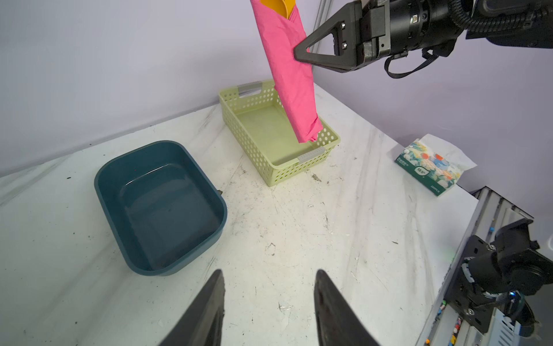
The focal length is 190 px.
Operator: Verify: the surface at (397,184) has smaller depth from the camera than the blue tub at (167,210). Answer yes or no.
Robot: No.
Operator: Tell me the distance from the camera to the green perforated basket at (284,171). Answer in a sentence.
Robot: The green perforated basket at (284,171) lies at roughly 17.3 inches from the camera.
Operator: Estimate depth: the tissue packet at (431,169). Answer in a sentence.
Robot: The range from the camera to the tissue packet at (431,169) is 20.3 inches.
